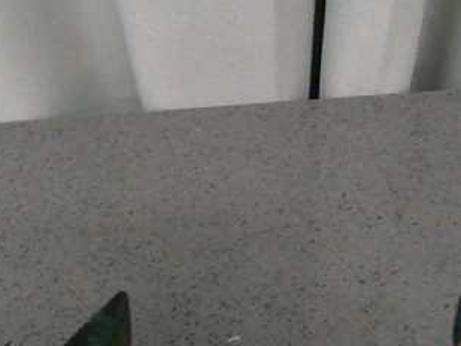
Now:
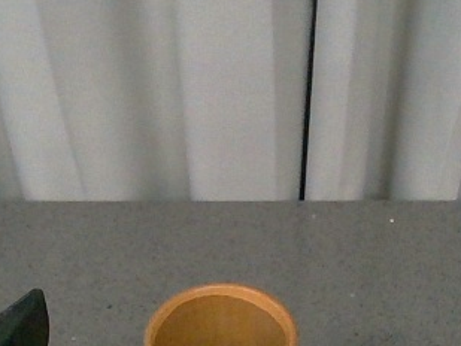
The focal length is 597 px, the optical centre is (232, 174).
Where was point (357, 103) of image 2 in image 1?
out of view
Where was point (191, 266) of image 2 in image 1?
[147, 246]
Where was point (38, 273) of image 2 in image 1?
out of view
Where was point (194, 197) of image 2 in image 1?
[146, 108]
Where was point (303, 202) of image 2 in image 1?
[318, 100]
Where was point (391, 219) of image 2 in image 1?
out of view
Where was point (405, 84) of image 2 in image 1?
out of view
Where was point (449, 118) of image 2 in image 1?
out of view
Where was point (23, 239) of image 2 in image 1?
out of view
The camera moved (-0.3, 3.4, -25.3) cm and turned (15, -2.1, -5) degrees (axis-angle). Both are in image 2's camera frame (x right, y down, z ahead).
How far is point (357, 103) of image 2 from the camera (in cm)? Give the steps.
In image 1: out of view, so can't triangulate
Depth ≈ 60.3 cm
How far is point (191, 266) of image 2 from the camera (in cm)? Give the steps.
In image 1: (147, 246)
Lens distortion: small
With the camera's turn undone = (147, 246) rotated by (-15, 2.1, 5) degrees = (151, 405)
Disparity in y = 405 - 266 = 139 px
Pixels from centre = 405 - 174 = 231 px
Depth = (focal length · move down - pixels from centre · move ahead) / disparity = (597 · 3.4 - 231 · (-25.3)) / 139 = (2029.8 - (-5844.3)) / 139 = 7874.1 / 139 = 56.6 cm
